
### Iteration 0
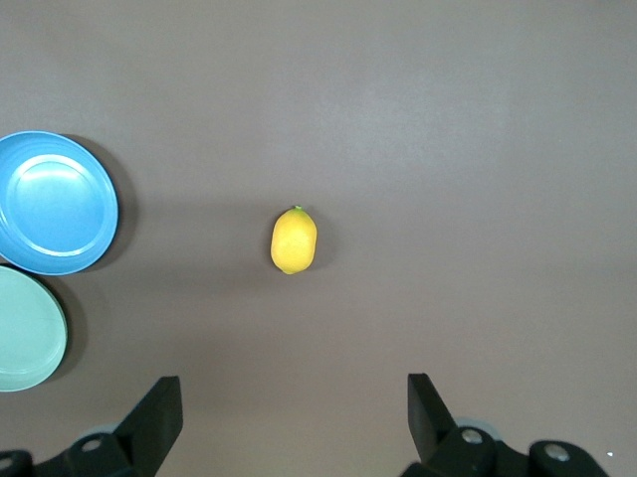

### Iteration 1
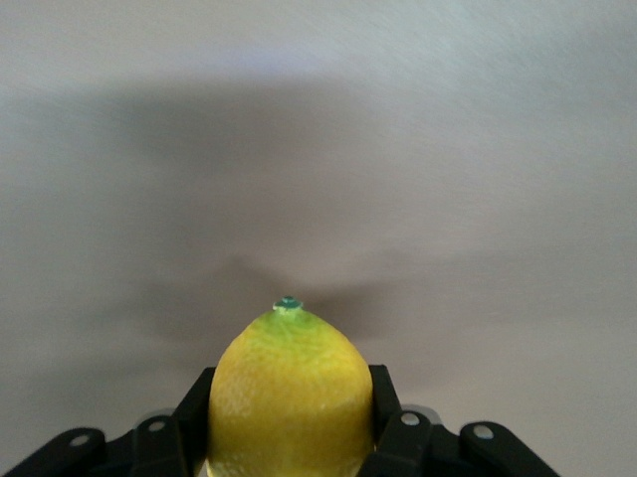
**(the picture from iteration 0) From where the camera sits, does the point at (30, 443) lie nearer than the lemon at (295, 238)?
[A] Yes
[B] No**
[B] No

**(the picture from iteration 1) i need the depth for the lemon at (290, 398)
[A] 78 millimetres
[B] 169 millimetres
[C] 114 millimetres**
[C] 114 millimetres

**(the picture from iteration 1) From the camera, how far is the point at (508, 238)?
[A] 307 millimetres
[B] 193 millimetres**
[B] 193 millimetres

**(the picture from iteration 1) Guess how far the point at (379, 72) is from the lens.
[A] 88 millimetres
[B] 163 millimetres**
[B] 163 millimetres

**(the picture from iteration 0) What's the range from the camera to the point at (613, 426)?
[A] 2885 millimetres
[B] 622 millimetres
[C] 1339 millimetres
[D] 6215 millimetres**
[B] 622 millimetres

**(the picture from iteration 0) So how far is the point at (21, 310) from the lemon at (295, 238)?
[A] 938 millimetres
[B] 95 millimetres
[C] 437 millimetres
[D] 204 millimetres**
[C] 437 millimetres

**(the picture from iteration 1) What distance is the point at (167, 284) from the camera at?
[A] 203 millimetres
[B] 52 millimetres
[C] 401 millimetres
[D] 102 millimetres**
[A] 203 millimetres

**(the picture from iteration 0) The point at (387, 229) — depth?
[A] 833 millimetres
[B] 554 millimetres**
[B] 554 millimetres

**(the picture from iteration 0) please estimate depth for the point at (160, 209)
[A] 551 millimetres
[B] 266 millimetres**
[A] 551 millimetres

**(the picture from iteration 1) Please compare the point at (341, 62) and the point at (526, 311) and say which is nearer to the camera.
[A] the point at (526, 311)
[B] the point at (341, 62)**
[B] the point at (341, 62)

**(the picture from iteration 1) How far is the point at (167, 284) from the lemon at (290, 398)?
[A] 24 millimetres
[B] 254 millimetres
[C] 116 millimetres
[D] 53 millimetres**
[C] 116 millimetres

